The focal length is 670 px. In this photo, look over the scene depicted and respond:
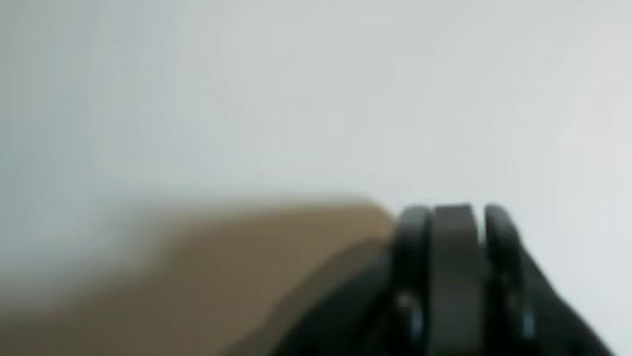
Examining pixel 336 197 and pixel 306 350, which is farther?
pixel 336 197

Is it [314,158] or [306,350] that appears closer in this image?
[306,350]

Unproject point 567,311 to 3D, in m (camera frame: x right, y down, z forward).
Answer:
(0.034, 0.018, 0.085)

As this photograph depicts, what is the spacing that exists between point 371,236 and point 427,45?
0.04 m

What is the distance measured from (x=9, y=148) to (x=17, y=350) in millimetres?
37

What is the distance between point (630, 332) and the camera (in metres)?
0.12

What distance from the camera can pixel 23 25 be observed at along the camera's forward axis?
0.14m

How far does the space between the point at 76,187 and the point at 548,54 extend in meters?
0.09

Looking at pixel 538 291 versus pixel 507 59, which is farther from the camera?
pixel 507 59

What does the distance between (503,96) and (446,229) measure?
0.04 m

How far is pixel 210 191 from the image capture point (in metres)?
0.13

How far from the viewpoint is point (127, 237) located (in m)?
0.13

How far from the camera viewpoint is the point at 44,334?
0.13 metres

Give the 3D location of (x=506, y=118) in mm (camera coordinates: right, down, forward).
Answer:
(36, -11, 124)

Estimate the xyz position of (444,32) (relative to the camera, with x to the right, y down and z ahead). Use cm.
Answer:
(2.5, -2.7, 12.8)

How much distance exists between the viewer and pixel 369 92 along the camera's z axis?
129mm

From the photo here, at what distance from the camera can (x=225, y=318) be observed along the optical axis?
12.7 centimetres

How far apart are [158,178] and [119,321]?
28mm

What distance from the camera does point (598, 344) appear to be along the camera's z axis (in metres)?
0.08

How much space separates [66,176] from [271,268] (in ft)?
0.14

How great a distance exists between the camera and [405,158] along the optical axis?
0.413 feet
